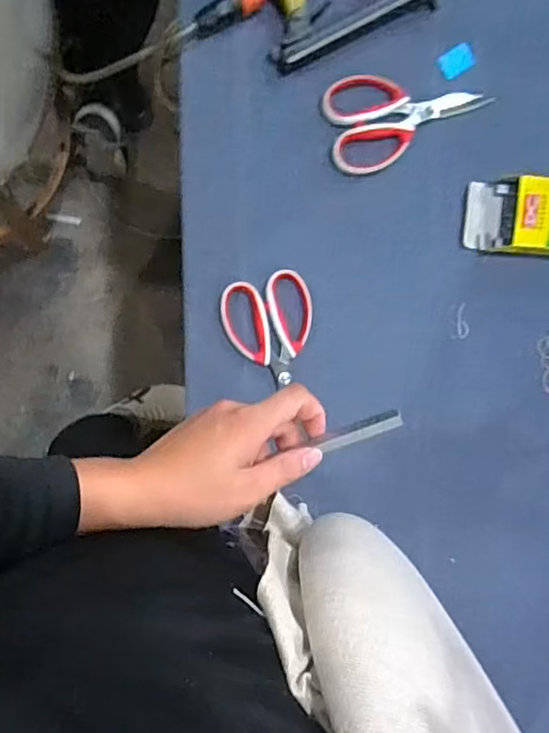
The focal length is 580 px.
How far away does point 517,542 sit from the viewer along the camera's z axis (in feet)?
2.437

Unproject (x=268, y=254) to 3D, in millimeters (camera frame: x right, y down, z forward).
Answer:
(-10, -122, 682)

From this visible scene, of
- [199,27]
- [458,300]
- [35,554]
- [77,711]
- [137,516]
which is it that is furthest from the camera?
[458,300]

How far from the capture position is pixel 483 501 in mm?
735

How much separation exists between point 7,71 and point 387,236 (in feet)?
1.843

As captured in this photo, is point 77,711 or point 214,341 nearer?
point 77,711

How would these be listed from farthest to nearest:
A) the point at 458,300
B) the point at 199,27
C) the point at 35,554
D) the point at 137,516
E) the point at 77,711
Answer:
the point at 458,300 > the point at 199,27 > the point at 137,516 > the point at 35,554 > the point at 77,711

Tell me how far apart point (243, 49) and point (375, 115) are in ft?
0.525

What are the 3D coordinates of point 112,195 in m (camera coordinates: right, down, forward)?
(-0.365, -0.375, 1.317)

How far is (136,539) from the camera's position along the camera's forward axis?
378 millimetres

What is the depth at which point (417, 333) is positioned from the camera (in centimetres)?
71.9

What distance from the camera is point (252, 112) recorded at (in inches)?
26.60

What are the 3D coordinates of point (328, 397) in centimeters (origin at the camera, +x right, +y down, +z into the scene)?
(6.0, 3.8, 69.1)

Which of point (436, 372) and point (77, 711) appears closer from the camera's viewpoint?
point (77, 711)

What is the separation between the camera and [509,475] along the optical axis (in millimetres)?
738

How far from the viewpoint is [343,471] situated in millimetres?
686

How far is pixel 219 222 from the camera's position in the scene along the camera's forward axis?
0.659 meters

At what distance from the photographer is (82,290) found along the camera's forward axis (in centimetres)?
136.2

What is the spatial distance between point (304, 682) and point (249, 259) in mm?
452

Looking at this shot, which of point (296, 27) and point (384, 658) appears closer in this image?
point (384, 658)

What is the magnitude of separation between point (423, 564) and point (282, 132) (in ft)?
1.727

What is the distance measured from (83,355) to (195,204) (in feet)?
2.662

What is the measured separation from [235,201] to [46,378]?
868 millimetres
